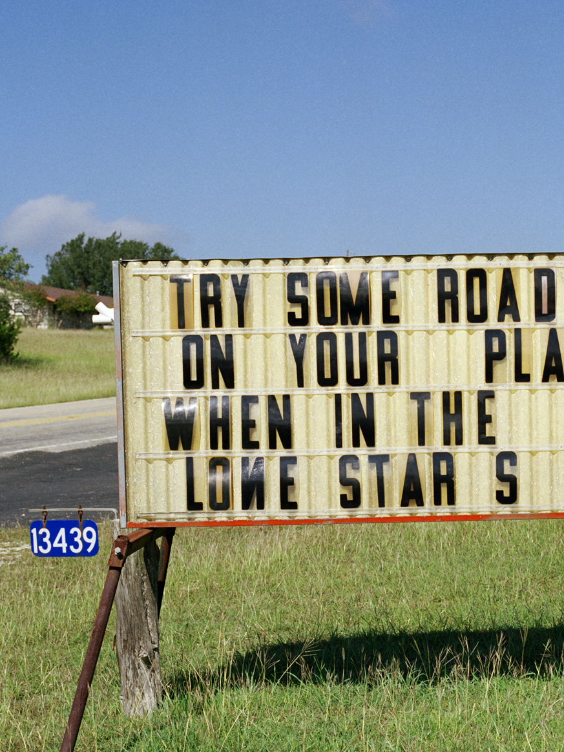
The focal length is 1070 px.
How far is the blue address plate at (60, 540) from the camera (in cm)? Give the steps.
Edge pixels: (30, 538), (98, 538)
Real size ~ 36.6 cm
Apparent size = 98 - 30 = 68 px
Distance = focal length * real size / apparent size = 1070 * 36.6 / 68 = 575.9 cm
